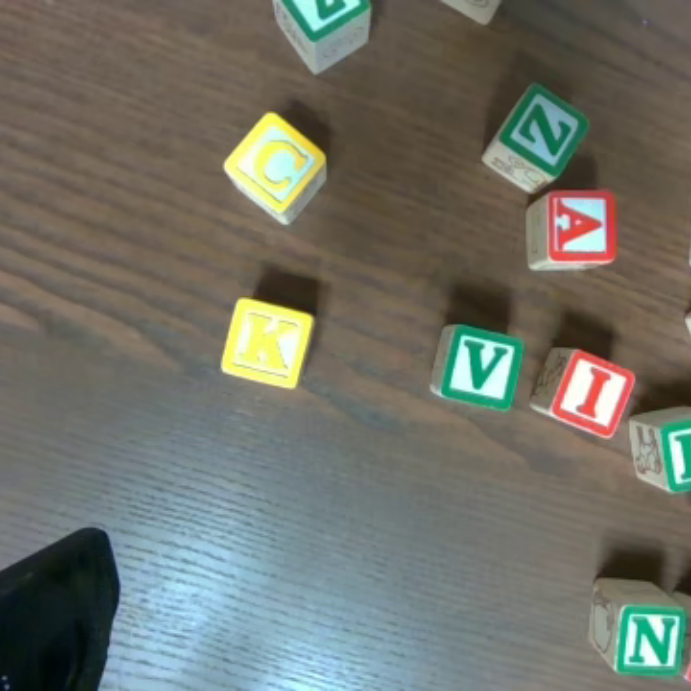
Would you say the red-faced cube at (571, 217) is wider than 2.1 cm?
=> yep
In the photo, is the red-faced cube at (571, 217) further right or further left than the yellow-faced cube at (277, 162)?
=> right
